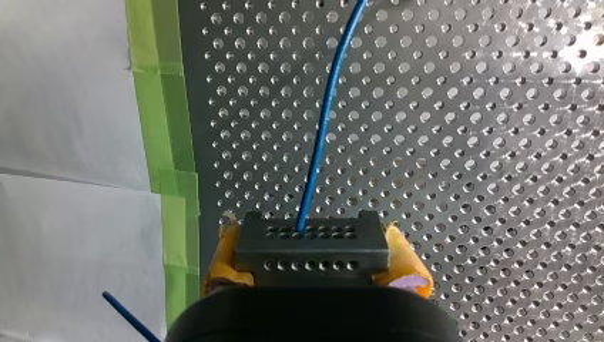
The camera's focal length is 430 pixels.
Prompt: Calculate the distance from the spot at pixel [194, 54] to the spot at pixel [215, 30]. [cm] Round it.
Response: About 3 centimeters, straight-line.

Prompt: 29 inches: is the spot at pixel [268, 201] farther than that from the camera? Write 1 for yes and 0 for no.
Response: 0

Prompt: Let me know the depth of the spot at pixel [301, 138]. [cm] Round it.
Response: Roughly 39 centimeters.

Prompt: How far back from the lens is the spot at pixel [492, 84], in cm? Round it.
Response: Maybe 35 centimeters.

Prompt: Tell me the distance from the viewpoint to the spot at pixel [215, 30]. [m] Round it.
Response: It's roughly 0.37 meters from the lens.

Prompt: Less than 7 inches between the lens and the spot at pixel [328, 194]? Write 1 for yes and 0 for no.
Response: 0

